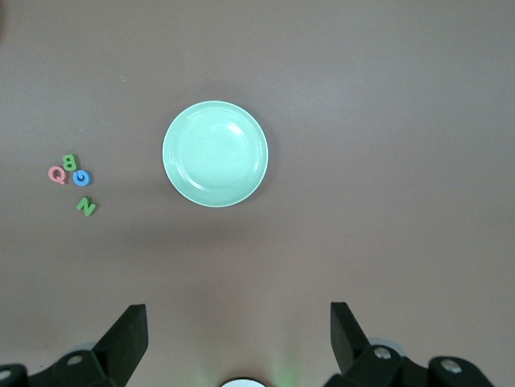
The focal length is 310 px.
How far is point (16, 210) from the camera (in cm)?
63.5
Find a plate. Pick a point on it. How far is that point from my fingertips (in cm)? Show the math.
Where the fingertips would meet: pixel (238, 308), depth ≈ 16.4 cm
Plate: pixel (215, 148), depth ≈ 60.3 cm
Forward = object depth − fingertip depth = 60.3 − 16.4 = 43.9 cm
Right of the fingertips ≈ -7.5 cm
Down from the fingertips ≈ -14.9 cm
Distance = √(forward² + right² + down²) = √(43.9² + (-7.5)² + (-14.9)²) = 47.0 cm
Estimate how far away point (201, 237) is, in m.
0.64
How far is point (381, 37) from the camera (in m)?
0.57
